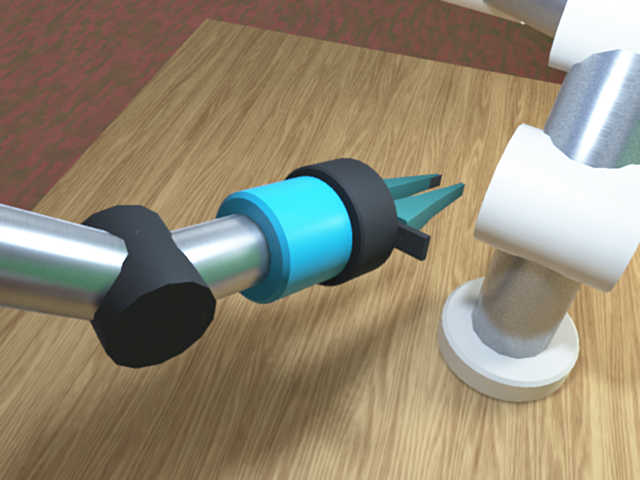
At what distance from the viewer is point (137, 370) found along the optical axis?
2.024ft

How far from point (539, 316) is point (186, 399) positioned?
0.338 m

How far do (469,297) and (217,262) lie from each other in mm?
403

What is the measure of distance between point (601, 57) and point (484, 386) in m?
0.315

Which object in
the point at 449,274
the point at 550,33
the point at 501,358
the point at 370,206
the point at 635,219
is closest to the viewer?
the point at 370,206

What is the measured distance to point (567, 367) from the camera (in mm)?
605

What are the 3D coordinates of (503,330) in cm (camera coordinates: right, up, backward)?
(17.3, -8.5, -58.8)

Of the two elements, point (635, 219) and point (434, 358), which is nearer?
point (635, 219)

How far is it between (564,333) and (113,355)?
489mm

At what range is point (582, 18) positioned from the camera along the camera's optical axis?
467 millimetres

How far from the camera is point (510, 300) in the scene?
0.561m

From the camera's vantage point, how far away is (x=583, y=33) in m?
0.471

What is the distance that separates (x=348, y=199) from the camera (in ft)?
1.222

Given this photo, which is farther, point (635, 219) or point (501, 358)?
point (501, 358)

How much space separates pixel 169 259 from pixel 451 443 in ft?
1.282

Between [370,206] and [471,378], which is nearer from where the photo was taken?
[370,206]

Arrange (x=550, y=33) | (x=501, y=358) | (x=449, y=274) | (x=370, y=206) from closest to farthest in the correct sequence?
(x=370, y=206) < (x=550, y=33) < (x=501, y=358) < (x=449, y=274)

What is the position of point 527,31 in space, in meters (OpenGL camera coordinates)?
(1.033, 1.038, -3.104)

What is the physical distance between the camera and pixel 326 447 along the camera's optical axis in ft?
1.872

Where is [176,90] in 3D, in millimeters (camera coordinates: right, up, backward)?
(-223, 232, -968)

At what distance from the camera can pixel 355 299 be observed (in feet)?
2.278

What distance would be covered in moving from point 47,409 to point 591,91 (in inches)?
21.52

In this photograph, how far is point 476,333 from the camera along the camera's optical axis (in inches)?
24.61
